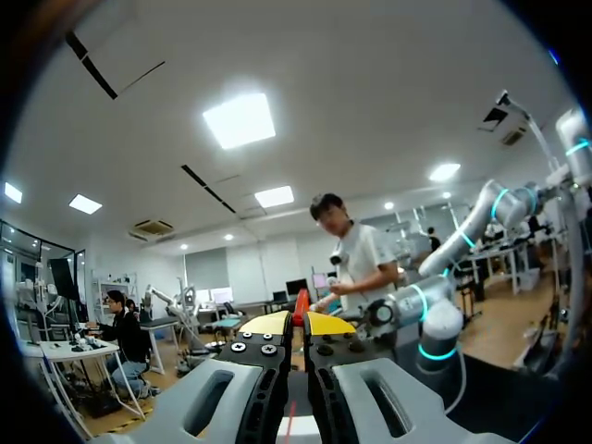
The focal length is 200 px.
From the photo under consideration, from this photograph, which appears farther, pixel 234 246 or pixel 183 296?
pixel 234 246

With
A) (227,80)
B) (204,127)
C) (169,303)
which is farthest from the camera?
(169,303)

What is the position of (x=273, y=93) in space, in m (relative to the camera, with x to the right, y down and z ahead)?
(-0.235, -1.170, 1.400)

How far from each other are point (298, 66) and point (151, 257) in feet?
17.922

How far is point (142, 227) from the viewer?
120.23 inches

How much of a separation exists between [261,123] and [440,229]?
18.189ft

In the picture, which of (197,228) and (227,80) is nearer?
(227,80)

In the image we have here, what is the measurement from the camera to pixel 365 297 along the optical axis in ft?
3.100

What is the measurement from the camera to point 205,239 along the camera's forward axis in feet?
14.468

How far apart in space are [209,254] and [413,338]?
18.713 feet

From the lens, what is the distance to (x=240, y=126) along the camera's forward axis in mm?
1596

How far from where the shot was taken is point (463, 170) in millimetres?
3437

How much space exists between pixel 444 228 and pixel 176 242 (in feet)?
24.187

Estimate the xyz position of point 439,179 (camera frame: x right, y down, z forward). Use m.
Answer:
(3.447, -1.205, 3.853)

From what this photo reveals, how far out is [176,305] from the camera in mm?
2119

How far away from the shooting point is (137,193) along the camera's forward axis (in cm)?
208.6

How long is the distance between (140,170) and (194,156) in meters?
0.776

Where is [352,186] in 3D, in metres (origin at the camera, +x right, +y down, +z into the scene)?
(0.987, -0.794, 3.545)

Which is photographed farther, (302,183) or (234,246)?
(234,246)

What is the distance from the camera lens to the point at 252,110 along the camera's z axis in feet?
4.800

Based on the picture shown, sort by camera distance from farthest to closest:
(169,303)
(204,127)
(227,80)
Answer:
1. (169,303)
2. (204,127)
3. (227,80)

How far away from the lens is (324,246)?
5162mm

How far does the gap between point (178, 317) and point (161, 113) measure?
97.55 inches
